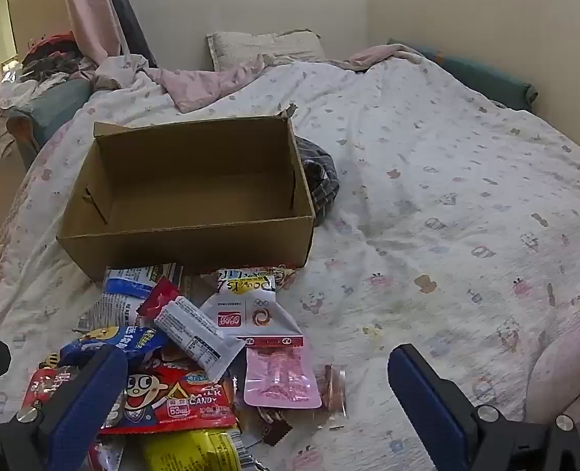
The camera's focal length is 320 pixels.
Operator: does the dark striped cloth seen at column 322, row 178 sit closer to the lens than the white bar seen at column 198, row 332 does
Robot: No
Operator: The spot at column 126, row 438 vs the empty open cardboard box seen at column 188, row 245, which is nearer the lens? Answer in a sentence.
Robot: Between the empty open cardboard box seen at column 188, row 245 and the spot at column 126, row 438, the nearer to the camera turns out to be the spot at column 126, row 438.
Operator: Depth estimate for the spot at column 75, row 132, please. I need it in cm. No need to be exact. Answer in a sentence.
Robot: Relative to the camera, the spot at column 75, row 132 sits at a depth of 54cm.
Operator: In three-dimensional space, how far apart are the empty open cardboard box seen at column 188, row 245 and the white bar seen at column 198, row 332? I need it in cm. No need to be exact. Answer in a sentence.
Robot: The Euclidean distance from the empty open cardboard box seen at column 188, row 245 to the white bar seen at column 198, row 332 measures 10cm.
Operator: Of the yellow packet seen at column 198, row 461 and the pink pouch seen at column 281, row 379, which lies nearer to the camera? Answer in a sentence.
Robot: Comparing how far the yellow packet seen at column 198, row 461 and the pink pouch seen at column 281, row 379 are from the camera, the nearer is the yellow packet.
Operator: Next: depth of the spot at column 162, row 59 minus depth of the patterned quilt seen at column 451, row 224. I need it in cm. No need to be exact. Answer in a sentence.
Robot: Depth-wise, the spot at column 162, row 59 exceeds the patterned quilt seen at column 451, row 224 by 107cm.
Operator: Estimate how far from the lens the spot at column 474, row 357 is. I need it in cm. No need to be exact. Answer in a sentence.
Robot: The spot at column 474, row 357 is at a depth of 22cm.
Operator: Which one is more in the foreground, the spot at column 72, row 24 or the spot at column 328, row 57? Answer in a sentence.
Robot: Between the spot at column 72, row 24 and the spot at column 328, row 57, the one more in the foreground is the spot at column 72, row 24.
